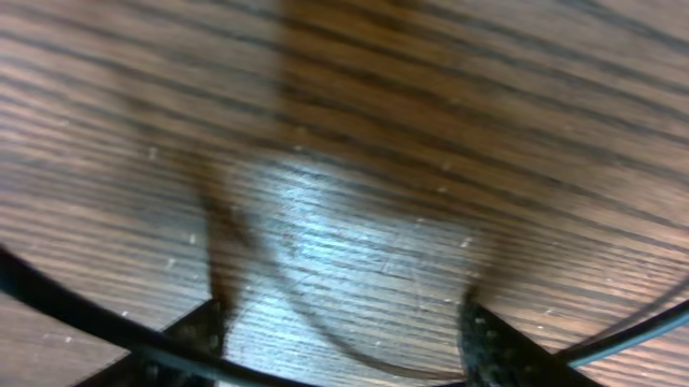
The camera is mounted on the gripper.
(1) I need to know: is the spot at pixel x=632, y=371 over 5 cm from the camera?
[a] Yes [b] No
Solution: a
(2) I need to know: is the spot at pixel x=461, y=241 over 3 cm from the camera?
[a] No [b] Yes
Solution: b
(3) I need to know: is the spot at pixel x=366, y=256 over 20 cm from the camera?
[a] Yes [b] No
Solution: b
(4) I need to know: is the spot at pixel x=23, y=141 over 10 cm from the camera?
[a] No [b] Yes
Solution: a
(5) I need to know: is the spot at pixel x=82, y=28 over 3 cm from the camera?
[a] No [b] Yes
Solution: b
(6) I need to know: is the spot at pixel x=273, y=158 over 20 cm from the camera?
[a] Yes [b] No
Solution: b
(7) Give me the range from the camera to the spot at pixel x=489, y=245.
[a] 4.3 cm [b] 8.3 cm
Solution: b
